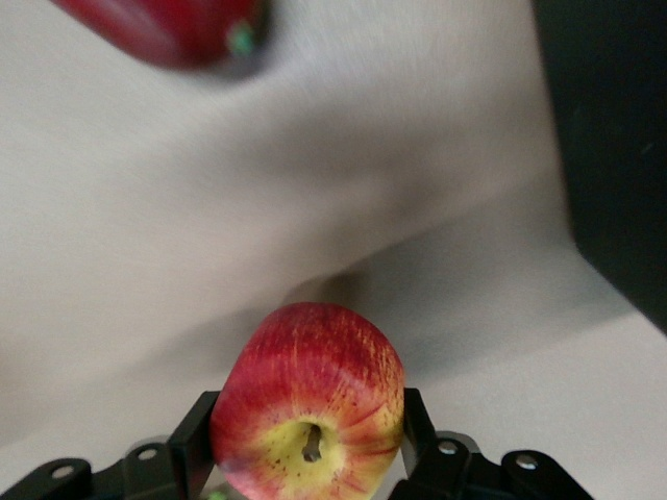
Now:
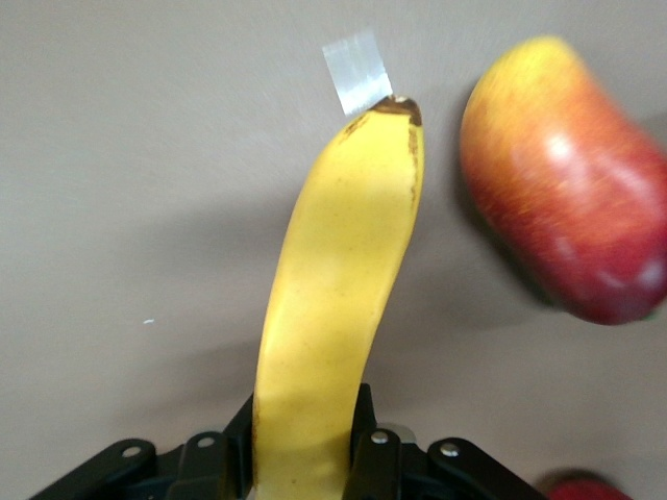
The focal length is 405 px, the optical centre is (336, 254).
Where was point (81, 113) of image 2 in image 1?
out of view
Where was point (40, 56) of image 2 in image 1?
out of view
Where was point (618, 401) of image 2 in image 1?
[344, 205]
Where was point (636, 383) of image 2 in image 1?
[359, 177]
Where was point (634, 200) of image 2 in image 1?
out of view
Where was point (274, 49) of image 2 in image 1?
out of view
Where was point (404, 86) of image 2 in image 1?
out of view
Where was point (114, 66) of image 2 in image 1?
out of view
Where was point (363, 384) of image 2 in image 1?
on the gripper
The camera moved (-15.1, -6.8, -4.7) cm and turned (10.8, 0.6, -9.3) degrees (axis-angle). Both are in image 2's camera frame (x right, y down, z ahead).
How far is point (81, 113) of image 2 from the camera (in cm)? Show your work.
Same point in image 1: out of view, so can't triangulate
Estimated depth: about 18.6 cm
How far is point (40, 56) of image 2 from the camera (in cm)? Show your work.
Same point in image 1: out of view, so can't triangulate
Estimated depth: about 18.1 cm
